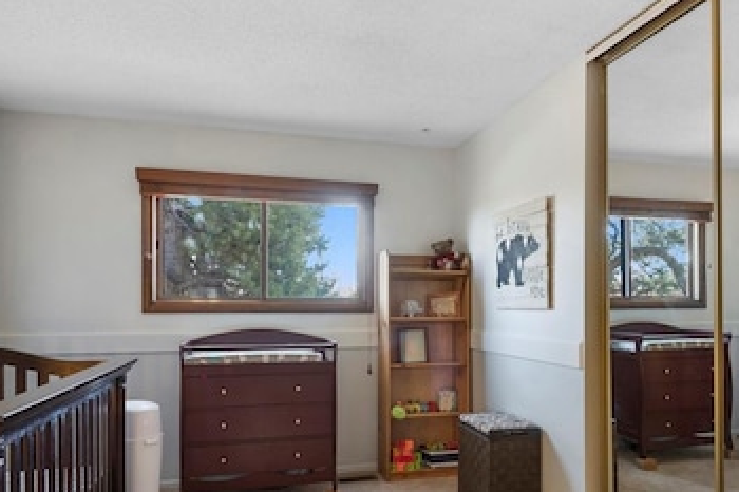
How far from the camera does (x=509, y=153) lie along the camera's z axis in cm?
349

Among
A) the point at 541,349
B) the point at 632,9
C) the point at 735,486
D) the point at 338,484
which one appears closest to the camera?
the point at 735,486

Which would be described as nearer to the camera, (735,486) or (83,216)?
(735,486)

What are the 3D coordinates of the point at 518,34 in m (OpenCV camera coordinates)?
(0.68, -0.94, 2.62)

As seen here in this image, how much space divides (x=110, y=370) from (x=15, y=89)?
1.86 m

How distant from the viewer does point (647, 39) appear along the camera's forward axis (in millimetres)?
2447

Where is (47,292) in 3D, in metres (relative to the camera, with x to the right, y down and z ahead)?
(-2.05, 0.32, 3.61)

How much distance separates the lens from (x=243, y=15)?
249 centimetres

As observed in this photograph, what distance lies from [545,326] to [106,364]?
2.24m

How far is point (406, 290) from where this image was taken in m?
4.12

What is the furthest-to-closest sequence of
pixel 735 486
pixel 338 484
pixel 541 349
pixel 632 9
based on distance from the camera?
pixel 338 484 → pixel 541 349 → pixel 632 9 → pixel 735 486

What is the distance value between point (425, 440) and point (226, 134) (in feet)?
8.55

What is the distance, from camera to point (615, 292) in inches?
101

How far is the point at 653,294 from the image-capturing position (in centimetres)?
237

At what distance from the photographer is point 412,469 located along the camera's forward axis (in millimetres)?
3710

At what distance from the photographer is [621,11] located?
2.40 metres

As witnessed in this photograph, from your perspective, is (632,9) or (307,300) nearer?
(632,9)

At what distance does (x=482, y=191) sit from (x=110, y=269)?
2.54 m

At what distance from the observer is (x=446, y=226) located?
4.29 m

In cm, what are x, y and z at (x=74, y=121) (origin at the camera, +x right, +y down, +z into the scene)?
(-189, -77, 378)

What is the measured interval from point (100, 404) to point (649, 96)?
285 centimetres

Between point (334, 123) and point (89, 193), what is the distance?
1.66 metres

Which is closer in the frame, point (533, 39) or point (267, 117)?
point (533, 39)
